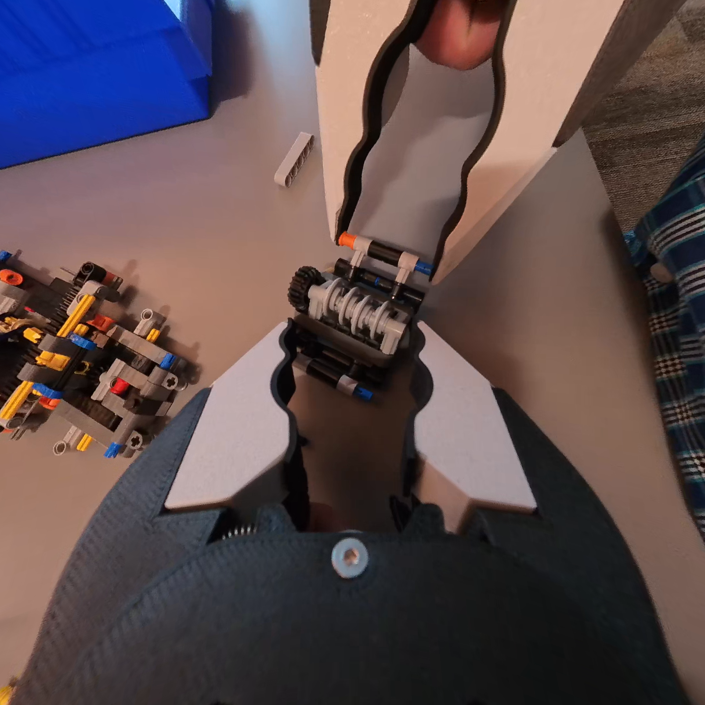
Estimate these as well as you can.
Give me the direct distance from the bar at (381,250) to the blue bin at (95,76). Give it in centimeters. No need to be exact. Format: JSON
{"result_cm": 20}
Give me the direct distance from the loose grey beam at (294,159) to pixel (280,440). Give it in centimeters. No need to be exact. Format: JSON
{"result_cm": 18}
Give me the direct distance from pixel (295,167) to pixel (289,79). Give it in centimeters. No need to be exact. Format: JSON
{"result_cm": 8}
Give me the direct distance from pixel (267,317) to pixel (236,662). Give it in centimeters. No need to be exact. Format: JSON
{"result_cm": 15}
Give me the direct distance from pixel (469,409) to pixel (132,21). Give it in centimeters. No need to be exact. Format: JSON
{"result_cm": 25}
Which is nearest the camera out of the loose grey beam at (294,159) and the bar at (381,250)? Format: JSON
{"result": "bar"}
